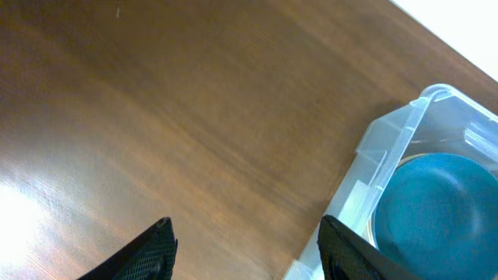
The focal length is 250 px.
The blue dish at pixel <434, 222>: left or right of the hand? Return JSON.
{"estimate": "right"}
Q: lateral offset of the container at pixel <443, 124> from the end effector's fingertips. In inches, please. Return JSON. Use signs: + is right.
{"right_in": 10.9}
How far must the jaws travel forward to reach the level of the blue dish at pixel <434, 222> in inches? Return JSON.
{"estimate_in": 9.2}
Advance the TCP 5 inches along its approach direction: would it remain short of the container at pixel <443, 124>? Return JSON.
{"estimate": true}
